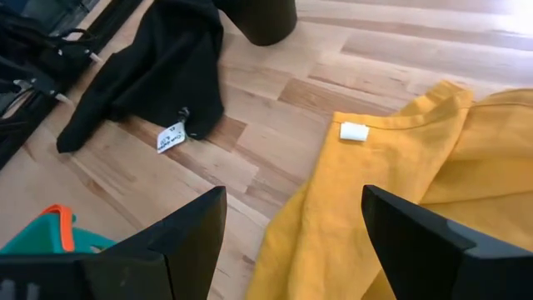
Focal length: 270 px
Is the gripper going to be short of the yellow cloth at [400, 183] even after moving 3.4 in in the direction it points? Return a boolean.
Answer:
true
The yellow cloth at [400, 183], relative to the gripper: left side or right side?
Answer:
That's right.
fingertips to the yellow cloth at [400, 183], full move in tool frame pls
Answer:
Move 4.0 in right, 2.1 in down and 4.5 in forward.
